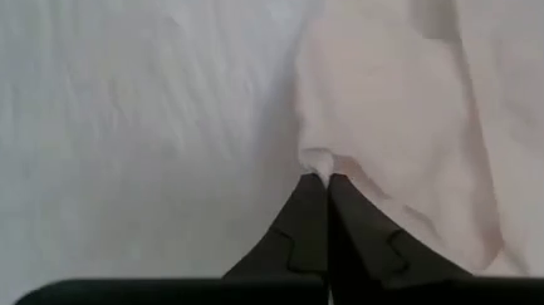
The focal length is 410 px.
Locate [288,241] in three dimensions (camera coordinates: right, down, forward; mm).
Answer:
(3, 15, 70)

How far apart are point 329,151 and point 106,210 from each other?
3.46 inches

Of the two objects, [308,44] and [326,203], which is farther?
[308,44]

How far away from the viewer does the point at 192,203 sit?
0.515 ft

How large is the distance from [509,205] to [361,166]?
0.06m

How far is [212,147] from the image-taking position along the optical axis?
157mm

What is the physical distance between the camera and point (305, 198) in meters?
0.09

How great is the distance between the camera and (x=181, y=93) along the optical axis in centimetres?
15.7

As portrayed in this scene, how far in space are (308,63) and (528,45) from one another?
8.9cm

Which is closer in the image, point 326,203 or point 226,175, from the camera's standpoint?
point 326,203

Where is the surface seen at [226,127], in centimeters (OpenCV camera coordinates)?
(-1.7, -1.0, 15.7)

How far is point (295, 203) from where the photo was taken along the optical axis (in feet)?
0.28

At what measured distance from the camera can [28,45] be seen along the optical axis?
15.8 centimetres

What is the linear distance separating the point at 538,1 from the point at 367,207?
5.29 inches

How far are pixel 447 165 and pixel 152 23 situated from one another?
12.8 cm

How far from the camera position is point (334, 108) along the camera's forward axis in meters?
0.16

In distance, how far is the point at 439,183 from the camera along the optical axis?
15.7 centimetres

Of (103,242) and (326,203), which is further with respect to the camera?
(103,242)

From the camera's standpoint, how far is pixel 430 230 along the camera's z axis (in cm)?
15.6

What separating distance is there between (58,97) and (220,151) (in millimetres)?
66

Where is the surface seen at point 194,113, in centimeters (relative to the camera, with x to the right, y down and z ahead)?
(-3.0, -1.5, 15.7)
